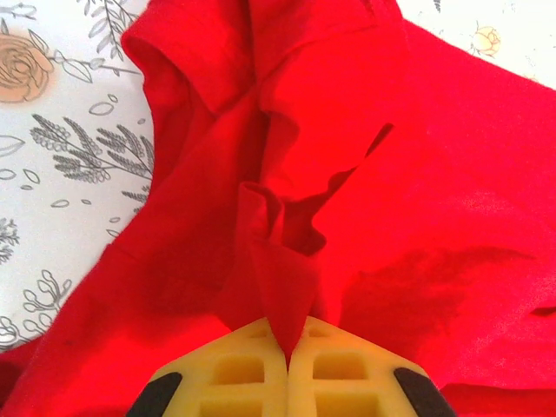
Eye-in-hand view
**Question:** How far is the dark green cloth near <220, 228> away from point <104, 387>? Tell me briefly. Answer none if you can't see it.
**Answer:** none

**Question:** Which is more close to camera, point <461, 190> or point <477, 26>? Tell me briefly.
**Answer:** Point <461, 190> is nearer the lens.

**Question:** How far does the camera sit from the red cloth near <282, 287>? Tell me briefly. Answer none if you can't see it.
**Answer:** 8.1 centimetres.

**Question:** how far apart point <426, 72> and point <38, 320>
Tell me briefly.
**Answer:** 19.4 centimetres

